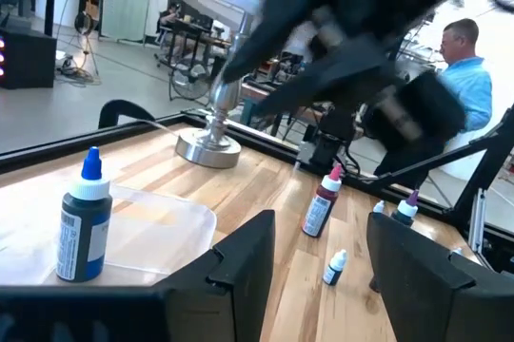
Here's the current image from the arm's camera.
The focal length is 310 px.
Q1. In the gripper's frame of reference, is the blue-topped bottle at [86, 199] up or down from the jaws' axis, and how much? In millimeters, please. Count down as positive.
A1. 48

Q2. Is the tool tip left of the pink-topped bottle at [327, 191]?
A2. yes

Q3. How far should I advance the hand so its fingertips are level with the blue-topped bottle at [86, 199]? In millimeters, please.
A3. 128

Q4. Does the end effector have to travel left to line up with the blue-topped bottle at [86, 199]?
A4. yes

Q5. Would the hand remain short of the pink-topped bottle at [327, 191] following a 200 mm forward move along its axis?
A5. yes

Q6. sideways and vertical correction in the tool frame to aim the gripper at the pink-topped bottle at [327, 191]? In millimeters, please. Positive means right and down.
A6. [32, 128]

